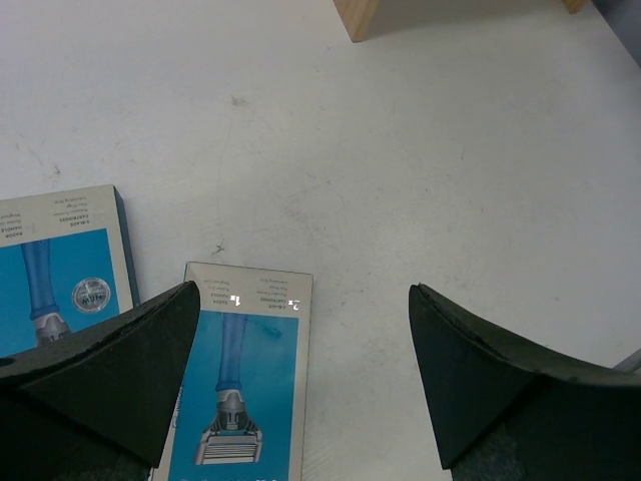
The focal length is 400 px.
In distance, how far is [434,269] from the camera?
42.3cm

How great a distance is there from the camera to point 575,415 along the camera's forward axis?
0.05 metres

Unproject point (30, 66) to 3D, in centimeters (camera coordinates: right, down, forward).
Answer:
(-29.0, -18.0, 39.2)

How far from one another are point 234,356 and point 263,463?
8.4cm

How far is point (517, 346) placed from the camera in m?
0.09

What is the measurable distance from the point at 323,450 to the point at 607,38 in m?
0.73

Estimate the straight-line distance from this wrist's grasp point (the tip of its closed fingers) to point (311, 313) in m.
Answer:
0.24

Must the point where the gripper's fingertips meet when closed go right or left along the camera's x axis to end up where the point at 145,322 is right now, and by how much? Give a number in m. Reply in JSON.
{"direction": "left", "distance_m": 0.040}

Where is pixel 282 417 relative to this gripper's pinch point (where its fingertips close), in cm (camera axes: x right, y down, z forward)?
(-2.4, 12.1, 16.6)

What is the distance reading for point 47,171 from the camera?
0.37 m

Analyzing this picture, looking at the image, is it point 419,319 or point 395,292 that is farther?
point 395,292

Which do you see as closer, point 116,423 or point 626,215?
point 116,423

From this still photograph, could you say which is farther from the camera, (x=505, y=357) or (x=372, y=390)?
(x=372, y=390)

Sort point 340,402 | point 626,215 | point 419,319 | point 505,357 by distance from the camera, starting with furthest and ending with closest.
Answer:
point 626,215
point 340,402
point 419,319
point 505,357

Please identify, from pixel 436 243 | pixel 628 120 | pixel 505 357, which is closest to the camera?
pixel 505 357

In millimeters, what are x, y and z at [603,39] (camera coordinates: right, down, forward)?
(447, -322, 610)

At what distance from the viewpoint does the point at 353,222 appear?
418 mm

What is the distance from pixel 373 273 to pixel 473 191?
0.17 metres

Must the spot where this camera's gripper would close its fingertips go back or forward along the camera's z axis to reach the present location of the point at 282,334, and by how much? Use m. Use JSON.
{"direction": "forward", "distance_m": 0.186}

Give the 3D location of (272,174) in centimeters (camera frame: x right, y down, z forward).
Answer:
(-4.8, -7.4, 41.6)

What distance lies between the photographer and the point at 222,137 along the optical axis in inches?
16.37

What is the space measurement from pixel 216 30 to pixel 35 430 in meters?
0.49

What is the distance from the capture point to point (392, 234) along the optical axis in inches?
16.71

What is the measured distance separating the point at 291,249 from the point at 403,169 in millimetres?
164

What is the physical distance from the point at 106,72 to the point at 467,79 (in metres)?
0.44

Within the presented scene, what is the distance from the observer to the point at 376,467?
0.35 meters

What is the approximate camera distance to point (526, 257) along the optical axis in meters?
0.45
